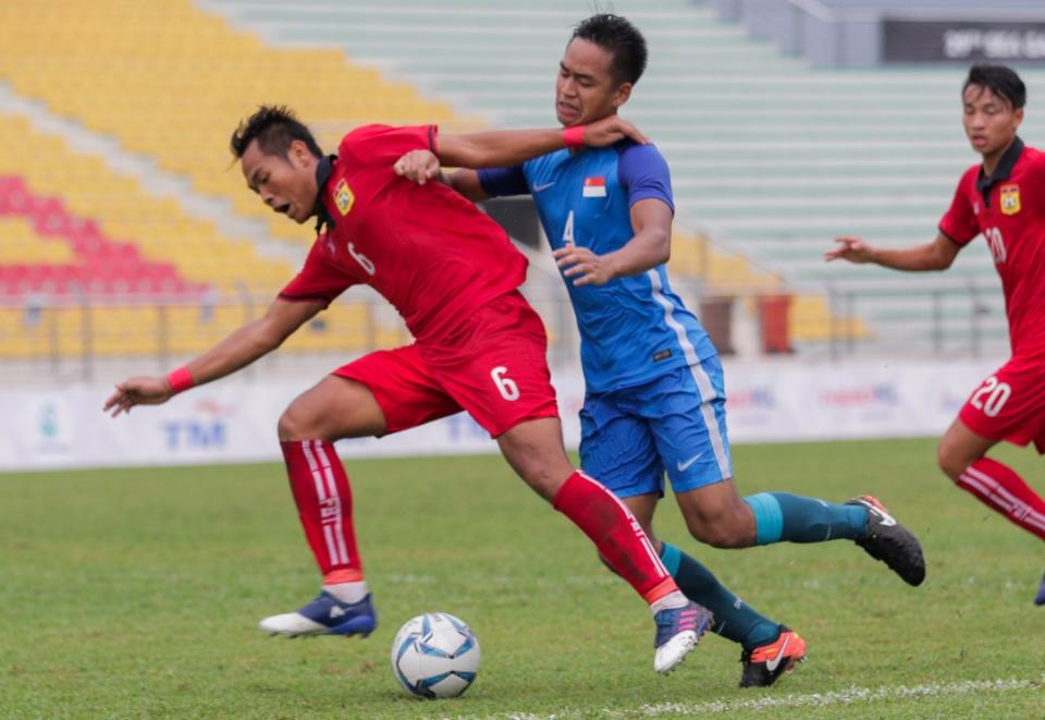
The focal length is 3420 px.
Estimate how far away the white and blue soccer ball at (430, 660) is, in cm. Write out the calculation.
Endpoints: (390, 655), (481, 655)
Real span ~ 29.6 cm
Apparent span = 481 - 390 = 91 px
Distance = focal length * real span / apparent span = 3420 * 29.6 / 91 = 1112.4 cm
